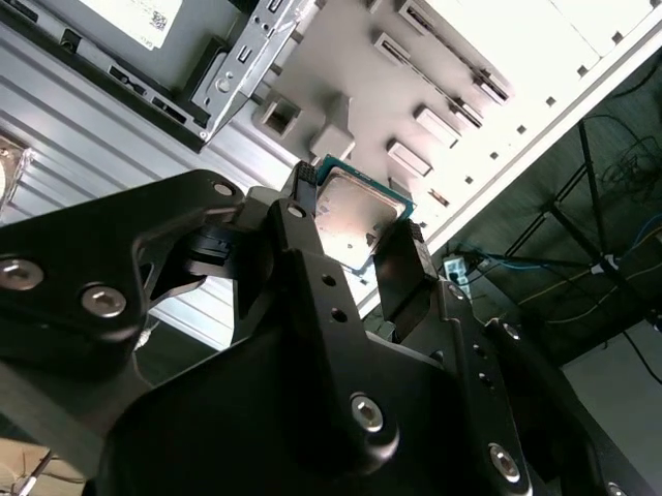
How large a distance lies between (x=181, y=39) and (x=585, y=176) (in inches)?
56.13

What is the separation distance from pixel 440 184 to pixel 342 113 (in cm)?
18.3

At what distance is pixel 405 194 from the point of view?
19.21 inches

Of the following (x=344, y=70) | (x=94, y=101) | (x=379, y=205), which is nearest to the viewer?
(x=379, y=205)

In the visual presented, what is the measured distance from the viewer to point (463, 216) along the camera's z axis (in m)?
0.526

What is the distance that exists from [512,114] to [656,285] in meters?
1.581

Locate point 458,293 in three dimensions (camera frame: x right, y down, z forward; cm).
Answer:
(3.9, 1.5, 12.3)

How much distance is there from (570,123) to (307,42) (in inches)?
12.03

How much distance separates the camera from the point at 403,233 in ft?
0.489

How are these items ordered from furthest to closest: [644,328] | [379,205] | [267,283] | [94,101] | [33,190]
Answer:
[644,328]
[33,190]
[94,101]
[379,205]
[267,283]

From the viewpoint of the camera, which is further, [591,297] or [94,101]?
[591,297]

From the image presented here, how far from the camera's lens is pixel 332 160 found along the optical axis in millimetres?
140

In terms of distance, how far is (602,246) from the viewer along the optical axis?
1.134 m

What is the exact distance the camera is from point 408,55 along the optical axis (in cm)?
41.2

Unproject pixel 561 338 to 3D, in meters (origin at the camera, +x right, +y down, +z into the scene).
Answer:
(0.982, 0.394, 1.722)

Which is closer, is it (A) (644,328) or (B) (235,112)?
(B) (235,112)

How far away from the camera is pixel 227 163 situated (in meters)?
0.503

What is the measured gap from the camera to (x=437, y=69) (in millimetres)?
429

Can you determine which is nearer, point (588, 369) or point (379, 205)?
point (379, 205)

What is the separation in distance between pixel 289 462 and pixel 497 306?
1.735 meters

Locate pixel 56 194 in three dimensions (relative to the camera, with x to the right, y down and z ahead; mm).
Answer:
(-361, -67, 535)

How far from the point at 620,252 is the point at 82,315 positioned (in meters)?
1.826

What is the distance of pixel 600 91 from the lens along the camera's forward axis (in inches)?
17.27
